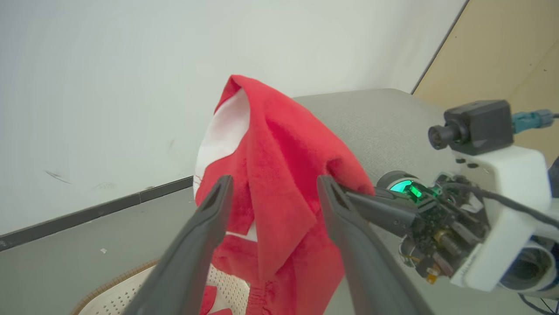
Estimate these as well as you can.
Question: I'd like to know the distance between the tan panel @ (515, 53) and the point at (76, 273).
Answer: 229.0 cm

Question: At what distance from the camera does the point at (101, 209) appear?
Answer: 57.4 cm

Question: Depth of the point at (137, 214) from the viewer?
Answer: 61.8 cm

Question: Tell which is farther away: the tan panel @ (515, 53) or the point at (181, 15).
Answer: The tan panel @ (515, 53)

